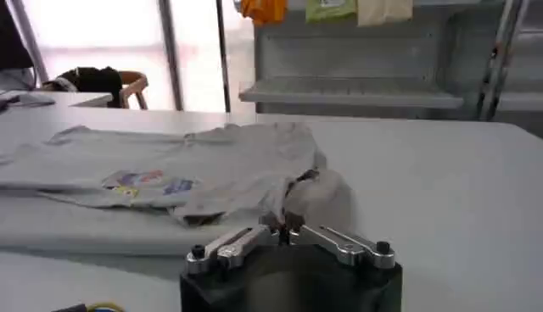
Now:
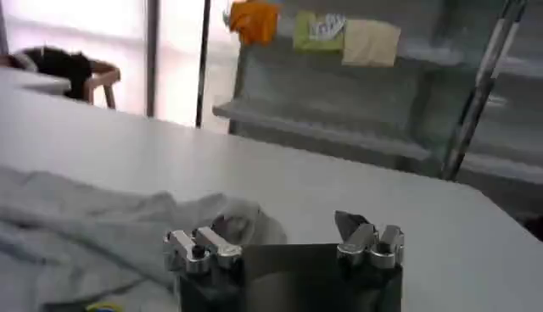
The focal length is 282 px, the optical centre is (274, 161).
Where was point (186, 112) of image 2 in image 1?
[213, 102]
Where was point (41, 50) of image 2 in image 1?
[76, 71]
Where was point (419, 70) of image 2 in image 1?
[440, 16]
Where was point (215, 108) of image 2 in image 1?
[240, 94]
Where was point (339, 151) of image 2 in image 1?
[368, 115]
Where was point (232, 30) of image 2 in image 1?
[244, 15]
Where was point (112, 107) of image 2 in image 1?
[145, 109]
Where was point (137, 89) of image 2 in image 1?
[164, 91]
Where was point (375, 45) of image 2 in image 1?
[389, 0]
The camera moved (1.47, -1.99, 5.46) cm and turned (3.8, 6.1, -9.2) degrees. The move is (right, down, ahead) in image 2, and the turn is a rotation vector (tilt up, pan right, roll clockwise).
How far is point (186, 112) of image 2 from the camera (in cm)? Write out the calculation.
Same point in image 1: (213, 102)
Lens distortion: small
Corrected for the turn = (213, 102) rotated by (-3.8, -6.1, 9.2) degrees = (191, 108)
Parallax in x = 191 - 186 = 5 px, too small to triangulate
Depth by eye ≈ 192.1 cm
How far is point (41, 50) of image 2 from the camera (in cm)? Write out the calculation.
Same point in image 1: (76, 71)
Lens distortion: small
Corrected for the turn = (76, 71) rotated by (-3.8, -6.1, 9.2) degrees = (50, 50)
Parallax in x = 50 - 41 = 9 px, too small to triangulate
Depth by eye ≈ 166.8 cm
